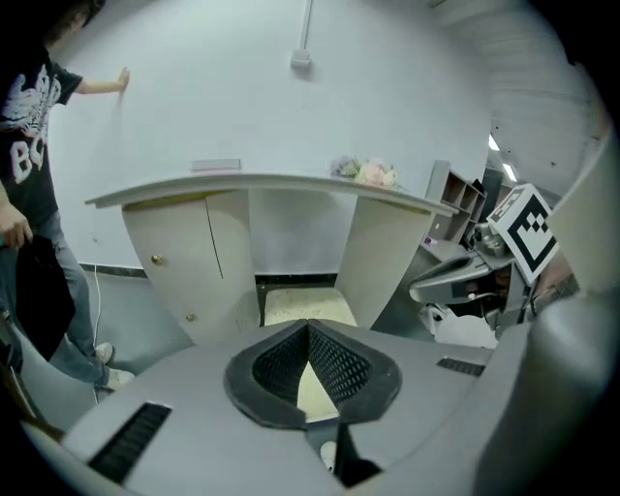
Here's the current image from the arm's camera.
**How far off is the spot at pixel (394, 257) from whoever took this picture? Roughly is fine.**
48 centimeters.

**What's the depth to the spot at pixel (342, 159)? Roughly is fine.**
Looks like 51 centimeters.

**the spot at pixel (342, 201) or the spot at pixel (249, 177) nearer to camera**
The spot at pixel (249, 177), it seems.

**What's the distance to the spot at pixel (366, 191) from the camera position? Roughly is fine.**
Estimated at 27 centimeters.

